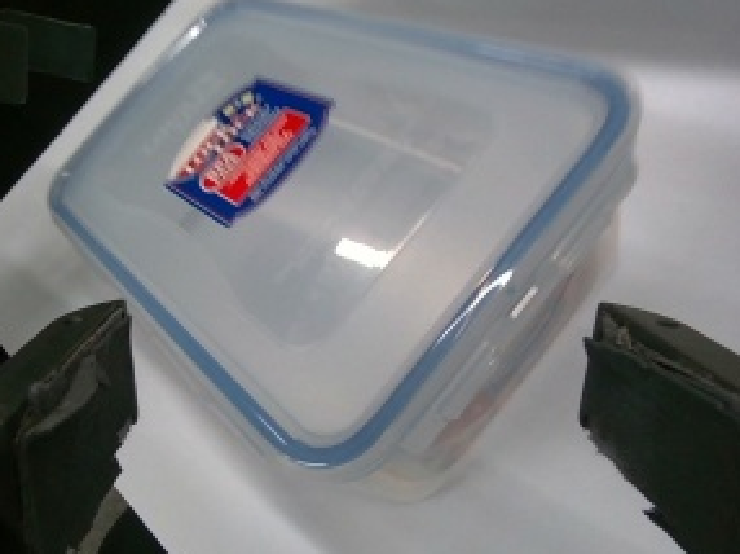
Set the gripper width for the container at column 340, row 192: how wide is it (mm)? Tell me briefly.
=> That'd be about 122 millimeters.
how far away is the container at column 340, row 192 from the camera in this shot
In mm, please. Tell me briefly.
=> 154 millimeters from the camera.
